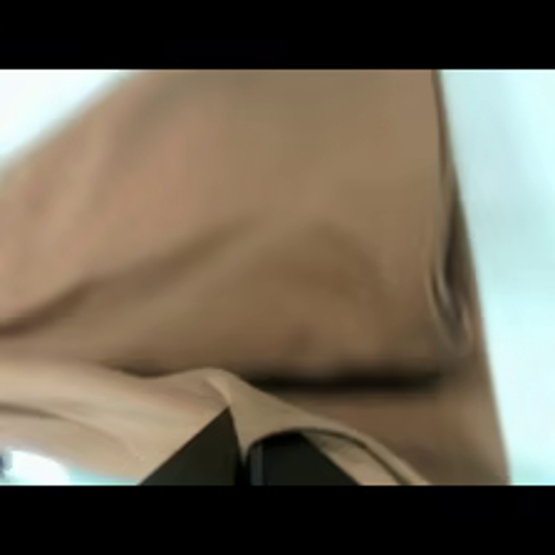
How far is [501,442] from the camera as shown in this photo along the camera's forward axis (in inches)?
8.01

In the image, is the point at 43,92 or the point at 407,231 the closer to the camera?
the point at 407,231

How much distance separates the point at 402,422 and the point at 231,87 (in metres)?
0.154

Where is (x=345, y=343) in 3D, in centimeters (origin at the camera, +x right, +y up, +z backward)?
(4.3, -1.4, -23.4)

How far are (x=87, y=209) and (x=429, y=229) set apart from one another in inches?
7.20

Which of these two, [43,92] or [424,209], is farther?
[43,92]

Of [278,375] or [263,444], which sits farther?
[278,375]

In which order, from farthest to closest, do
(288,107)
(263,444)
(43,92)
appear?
(43,92)
(288,107)
(263,444)

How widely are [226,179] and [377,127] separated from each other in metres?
0.073

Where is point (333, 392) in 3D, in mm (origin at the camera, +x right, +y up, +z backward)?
(40, -36, -244)

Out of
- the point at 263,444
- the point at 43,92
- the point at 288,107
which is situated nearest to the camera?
the point at 263,444

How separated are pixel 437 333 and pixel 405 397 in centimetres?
3.1

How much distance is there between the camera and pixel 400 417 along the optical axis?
0.228 m

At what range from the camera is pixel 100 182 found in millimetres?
298

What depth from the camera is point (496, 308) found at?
0.632 feet

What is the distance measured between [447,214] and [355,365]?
7.2 cm

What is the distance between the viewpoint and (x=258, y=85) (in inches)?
9.02

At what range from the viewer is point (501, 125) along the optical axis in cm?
17.7

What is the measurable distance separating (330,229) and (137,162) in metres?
0.110

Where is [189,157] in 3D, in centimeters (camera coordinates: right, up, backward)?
(-2.4, 6.9, -26.0)

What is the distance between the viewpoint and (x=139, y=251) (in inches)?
11.27

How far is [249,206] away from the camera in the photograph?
0.246m

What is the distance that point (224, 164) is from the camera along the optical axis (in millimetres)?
249
